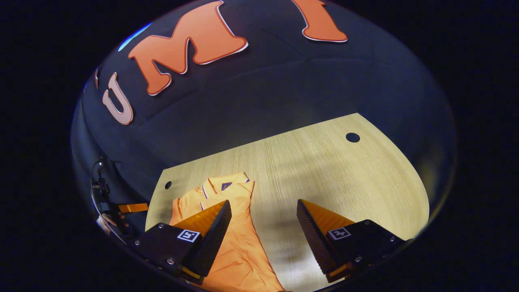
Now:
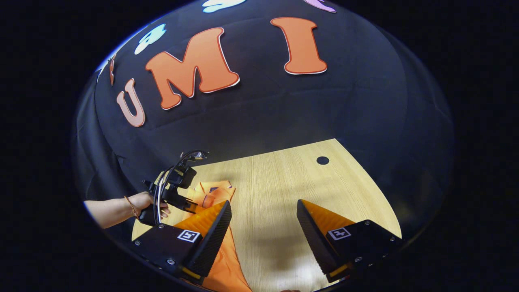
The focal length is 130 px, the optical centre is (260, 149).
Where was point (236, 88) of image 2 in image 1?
[243, 55]
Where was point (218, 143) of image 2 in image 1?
[225, 127]
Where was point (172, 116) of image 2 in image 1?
[163, 102]
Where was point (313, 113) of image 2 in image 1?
[337, 84]
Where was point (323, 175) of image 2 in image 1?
[358, 154]
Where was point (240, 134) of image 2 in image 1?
[252, 112]
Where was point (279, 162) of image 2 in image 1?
[304, 142]
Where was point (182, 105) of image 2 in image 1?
[173, 85]
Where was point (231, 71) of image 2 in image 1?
[236, 35]
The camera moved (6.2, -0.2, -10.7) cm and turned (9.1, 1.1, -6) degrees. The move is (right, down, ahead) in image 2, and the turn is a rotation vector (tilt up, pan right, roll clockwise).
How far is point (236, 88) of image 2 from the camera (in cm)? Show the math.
Same point in image 1: (243, 55)
Lens distortion: too large to triangulate
Estimated depth: about 40.7 cm
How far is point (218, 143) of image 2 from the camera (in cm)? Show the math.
Same point in image 1: (225, 127)
Lens distortion: small
Corrected for the turn = (225, 127) rotated by (-9.1, -1.1, 6) degrees = (224, 144)
Disparity in x = 224 - 218 = 6 px, too small to triangulate
Estimated depth: about 58.8 cm
